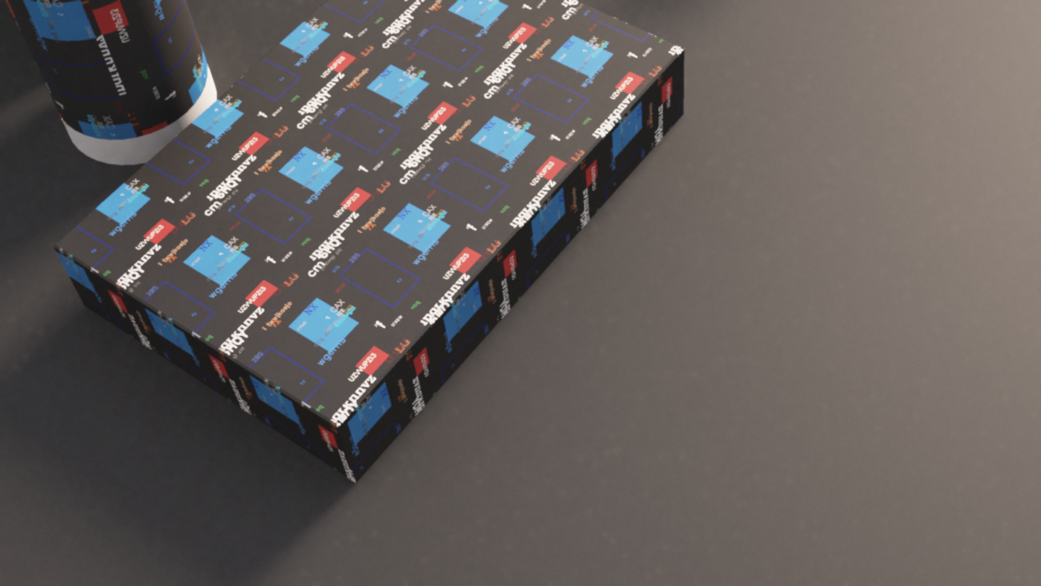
Seen from the camera, the box at (x=374, y=204) lies at a depth of 54.0 cm.
The estimated distance from the spot at (x=319, y=75) to the box at (x=374, y=204) is 7.1 cm.
The range from the camera to the spot at (x=194, y=116) is 61.3 cm.
The spot at (x=193, y=4) sits 66.8 cm from the camera.
When the spot at (x=311, y=7) and the spot at (x=162, y=231) are compared by distance to the camera, the closer is the spot at (x=162, y=231).
The spot at (x=194, y=116) and the spot at (x=162, y=231) are 8.7 cm apart.
